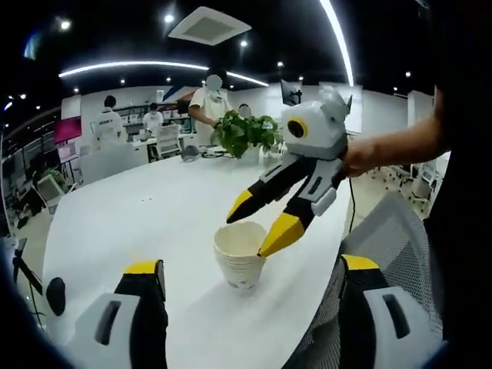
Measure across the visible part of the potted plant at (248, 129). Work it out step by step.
Physical span ≈ 22.5 cm
Endpoints: (244, 153), (251, 113)
Apparent span = √((251 − 244)² + (153 − 113)²) = 41 px
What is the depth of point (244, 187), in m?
0.634
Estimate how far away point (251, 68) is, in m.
4.303
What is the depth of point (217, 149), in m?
1.377
